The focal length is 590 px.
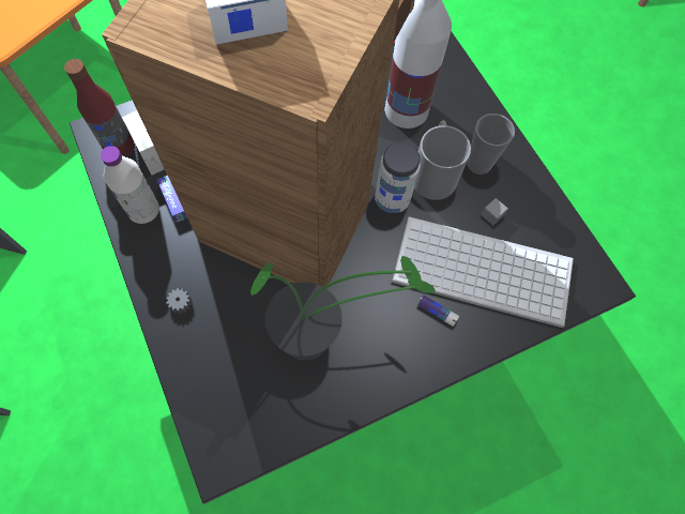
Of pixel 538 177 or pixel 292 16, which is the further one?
pixel 538 177

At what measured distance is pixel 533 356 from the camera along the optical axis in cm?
176.8

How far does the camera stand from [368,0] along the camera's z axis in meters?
0.635

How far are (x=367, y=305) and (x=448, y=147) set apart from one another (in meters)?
0.331

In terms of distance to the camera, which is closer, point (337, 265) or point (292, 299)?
point (292, 299)

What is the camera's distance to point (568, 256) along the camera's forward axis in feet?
3.569

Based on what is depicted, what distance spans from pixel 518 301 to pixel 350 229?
31.5cm

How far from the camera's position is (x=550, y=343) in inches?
70.27

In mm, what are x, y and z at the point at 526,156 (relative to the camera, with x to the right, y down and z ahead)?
(356, -194, 1167)

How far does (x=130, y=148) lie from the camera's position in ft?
3.713

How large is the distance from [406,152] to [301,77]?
1.394 ft

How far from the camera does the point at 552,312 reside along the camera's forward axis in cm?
102.8

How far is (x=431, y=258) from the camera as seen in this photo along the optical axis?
105.9cm

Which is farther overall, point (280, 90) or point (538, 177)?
point (538, 177)

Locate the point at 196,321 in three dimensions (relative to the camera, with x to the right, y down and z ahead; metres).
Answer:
(-0.252, 0.112, 1.018)

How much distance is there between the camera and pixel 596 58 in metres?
2.206

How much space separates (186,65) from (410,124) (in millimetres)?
651
